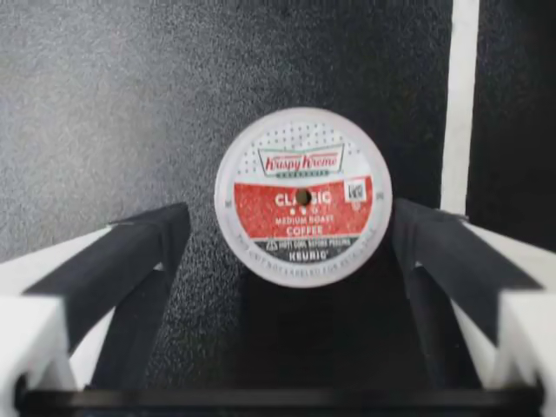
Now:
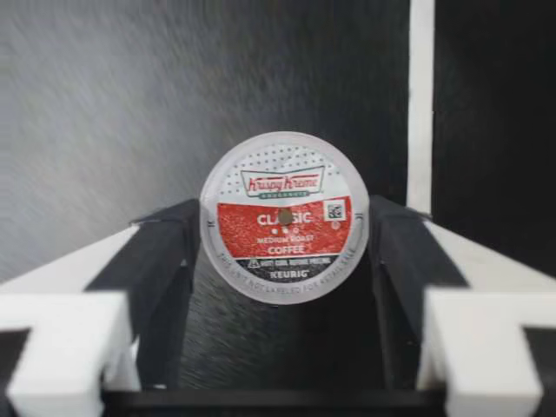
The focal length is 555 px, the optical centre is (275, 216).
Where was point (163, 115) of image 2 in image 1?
[168, 44]
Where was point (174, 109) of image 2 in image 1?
[180, 37]
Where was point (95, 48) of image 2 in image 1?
out of view
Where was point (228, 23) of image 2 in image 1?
out of view
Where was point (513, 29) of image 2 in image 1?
out of view
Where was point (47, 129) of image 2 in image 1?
[34, 55]
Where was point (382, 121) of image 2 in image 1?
[418, 60]
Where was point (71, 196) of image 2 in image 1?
[61, 134]
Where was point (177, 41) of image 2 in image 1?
out of view
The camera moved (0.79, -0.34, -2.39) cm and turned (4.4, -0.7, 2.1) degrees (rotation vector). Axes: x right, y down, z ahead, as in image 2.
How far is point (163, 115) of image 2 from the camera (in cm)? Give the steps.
In image 1: (168, 44)
Lens distortion: small
Corrected for the turn = (168, 44) rotated by (-4.4, 0.7, -2.1) degrees = (172, 94)
Disparity in y = 94 − 115 = -21 px
Pixels from centre = 94 − 216 = -122 px
Depth = (focal length × move down − pixels from centre × move ahead) / disparity = (555 × (-0.34) − (-122) × (-2.39)) / (-21) = (-188.7 − 291.58) / (-21) = -480.28 / (-21) = 22.9 cm
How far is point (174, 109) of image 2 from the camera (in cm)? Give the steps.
In image 1: (180, 37)
Lens distortion: small
Corrected for the turn = (180, 37) rotated by (-4.4, 0.7, -2.1) degrees = (183, 87)
Disparity in y = 87 − 109 = -22 px
Pixels from centre = 87 − 216 = -129 px
Depth = (focal length × move down − pixels from centre × move ahead) / disparity = (555 × (-0.34) − (-129) × (-2.39)) / (-22) = (-188.7 − 308.31) / (-22) = -497.01 / (-22) = 22.6 cm
